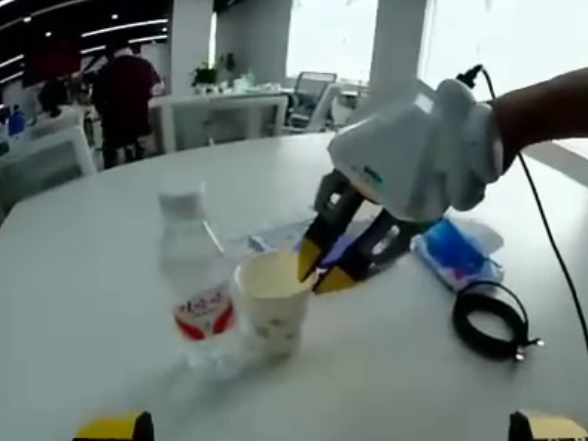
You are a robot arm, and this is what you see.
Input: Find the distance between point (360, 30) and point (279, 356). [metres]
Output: 3.611 m.
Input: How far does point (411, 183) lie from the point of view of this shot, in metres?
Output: 0.150 m.
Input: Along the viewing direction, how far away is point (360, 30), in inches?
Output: 119.0 in.
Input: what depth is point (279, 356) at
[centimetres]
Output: 28.6 cm.
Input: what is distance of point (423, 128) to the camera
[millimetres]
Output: 141 mm.
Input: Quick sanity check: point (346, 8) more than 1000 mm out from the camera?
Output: Yep.
